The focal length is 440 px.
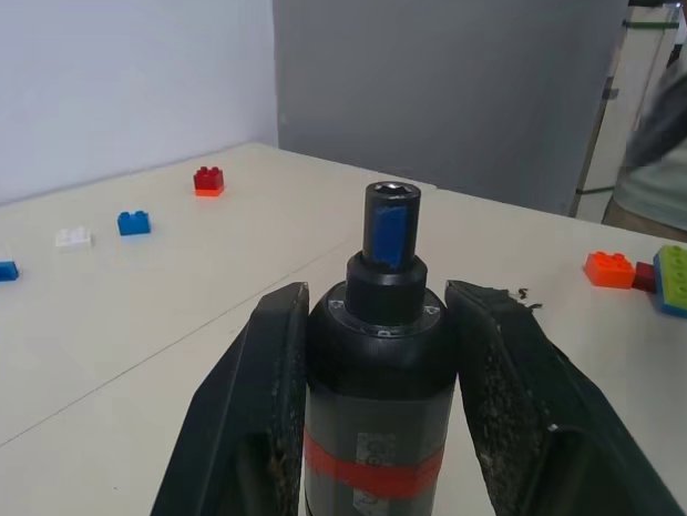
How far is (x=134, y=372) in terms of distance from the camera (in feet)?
1.06

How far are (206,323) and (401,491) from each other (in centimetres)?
31.1

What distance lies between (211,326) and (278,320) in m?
0.31

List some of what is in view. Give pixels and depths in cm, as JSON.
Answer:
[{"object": "screwdriver", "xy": [377, 372], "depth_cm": 8.2}]

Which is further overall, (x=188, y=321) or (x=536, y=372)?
(x=188, y=321)

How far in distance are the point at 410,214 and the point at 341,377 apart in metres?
0.03

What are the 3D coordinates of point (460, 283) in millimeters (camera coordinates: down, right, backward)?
(5, 24, -90)

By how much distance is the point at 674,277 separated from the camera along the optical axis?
1.315 feet

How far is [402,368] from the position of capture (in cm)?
8.2

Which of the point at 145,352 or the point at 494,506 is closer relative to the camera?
the point at 494,506

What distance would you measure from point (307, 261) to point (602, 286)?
29.9 centimetres

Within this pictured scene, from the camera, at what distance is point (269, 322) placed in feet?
0.25

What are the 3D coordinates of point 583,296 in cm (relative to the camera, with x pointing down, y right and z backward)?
(3.7, 22.9, -41.6)

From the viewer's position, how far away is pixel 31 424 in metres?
0.28

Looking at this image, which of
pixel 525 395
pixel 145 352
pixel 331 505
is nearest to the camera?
pixel 525 395

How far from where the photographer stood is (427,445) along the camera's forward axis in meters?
0.09

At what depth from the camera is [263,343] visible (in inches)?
2.81

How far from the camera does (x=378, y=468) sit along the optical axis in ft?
0.29
